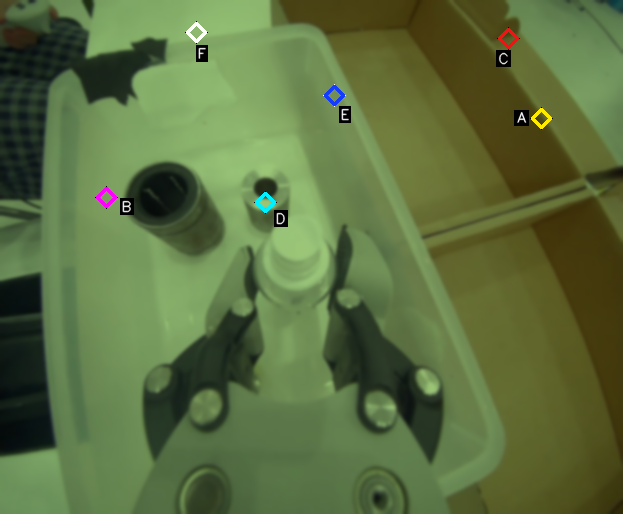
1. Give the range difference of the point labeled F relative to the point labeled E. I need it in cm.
13.3 centimeters.
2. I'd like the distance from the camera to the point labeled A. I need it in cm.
20.3 centimeters.
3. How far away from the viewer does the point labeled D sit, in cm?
17.7 centimeters.
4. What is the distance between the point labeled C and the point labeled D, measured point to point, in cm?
54.6 centimeters.
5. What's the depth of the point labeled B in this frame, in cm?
18.6 centimeters.
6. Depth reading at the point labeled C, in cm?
35.8 centimeters.
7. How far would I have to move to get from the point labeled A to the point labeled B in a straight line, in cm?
40.4 centimeters.
